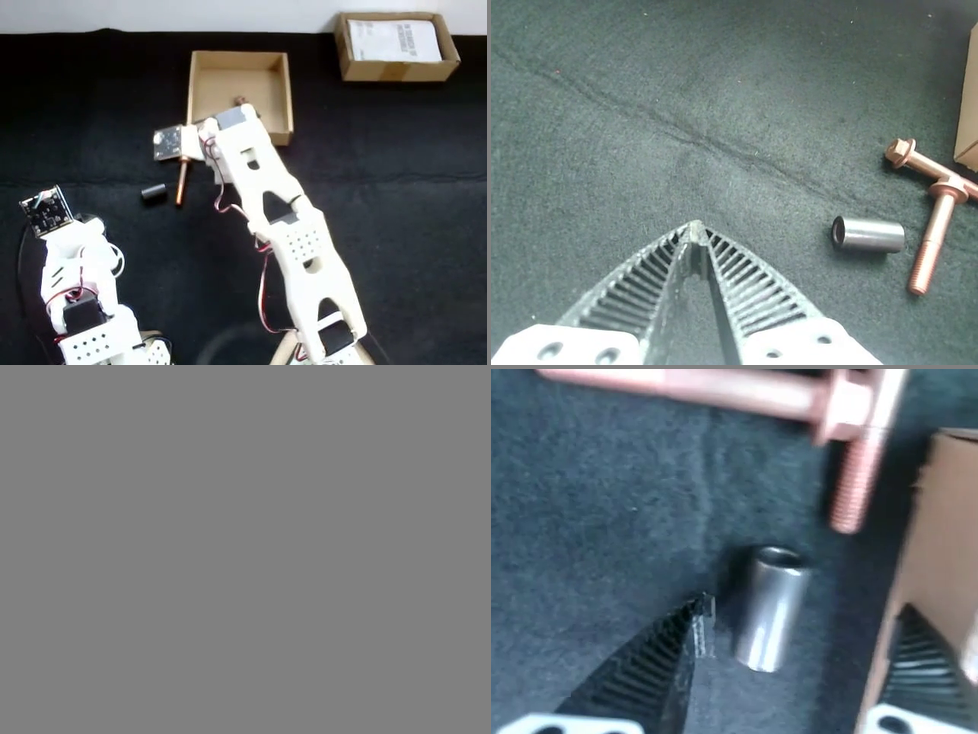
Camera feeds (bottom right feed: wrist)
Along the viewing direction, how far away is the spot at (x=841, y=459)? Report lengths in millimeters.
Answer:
Looks like 112mm.
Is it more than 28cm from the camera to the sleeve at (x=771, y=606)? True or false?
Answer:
False
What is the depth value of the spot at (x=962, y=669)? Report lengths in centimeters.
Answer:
8.9cm, roughly.
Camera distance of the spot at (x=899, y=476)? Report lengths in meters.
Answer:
That's 0.115m.
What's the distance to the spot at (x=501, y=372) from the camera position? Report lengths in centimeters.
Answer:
That's 9.7cm.
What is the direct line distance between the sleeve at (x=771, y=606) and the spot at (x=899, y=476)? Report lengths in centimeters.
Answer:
5.5cm or so.
